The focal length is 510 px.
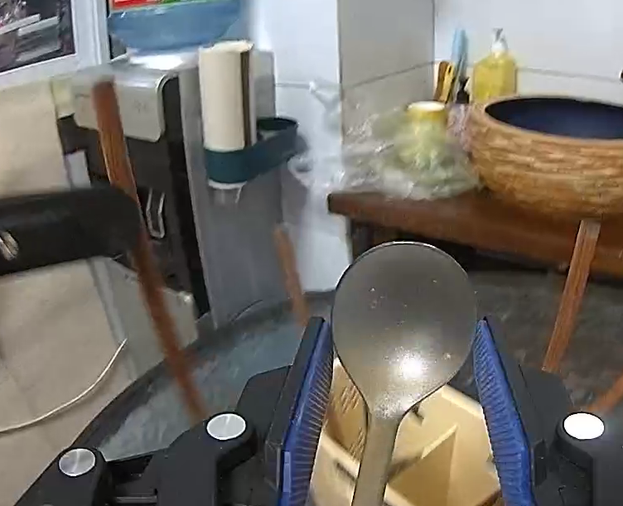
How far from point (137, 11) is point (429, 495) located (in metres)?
0.852

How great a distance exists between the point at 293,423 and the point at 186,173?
81.8 cm

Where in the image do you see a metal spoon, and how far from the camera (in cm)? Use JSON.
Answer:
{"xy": [403, 319], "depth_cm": 11.8}

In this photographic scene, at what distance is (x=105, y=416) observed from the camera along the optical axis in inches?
18.44

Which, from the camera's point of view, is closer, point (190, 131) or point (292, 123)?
point (190, 131)

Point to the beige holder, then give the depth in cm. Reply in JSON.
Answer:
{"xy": [444, 493], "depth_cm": 27.9}

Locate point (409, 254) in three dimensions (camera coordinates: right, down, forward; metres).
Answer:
(0.023, 0.000, 0.121)

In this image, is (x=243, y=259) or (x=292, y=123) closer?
(x=292, y=123)

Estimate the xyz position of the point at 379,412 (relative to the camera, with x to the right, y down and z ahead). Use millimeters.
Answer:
(15, 38, 116)

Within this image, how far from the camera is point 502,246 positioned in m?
0.752

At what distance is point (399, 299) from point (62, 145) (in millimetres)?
1046

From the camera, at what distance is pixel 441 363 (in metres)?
0.117

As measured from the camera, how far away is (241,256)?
3.410 ft

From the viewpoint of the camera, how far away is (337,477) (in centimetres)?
24.6

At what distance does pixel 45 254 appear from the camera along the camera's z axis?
0.108 metres

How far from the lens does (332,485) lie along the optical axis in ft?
0.849

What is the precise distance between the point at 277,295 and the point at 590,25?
927 millimetres

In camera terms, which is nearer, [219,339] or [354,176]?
[219,339]

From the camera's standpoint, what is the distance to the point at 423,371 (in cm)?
11.7
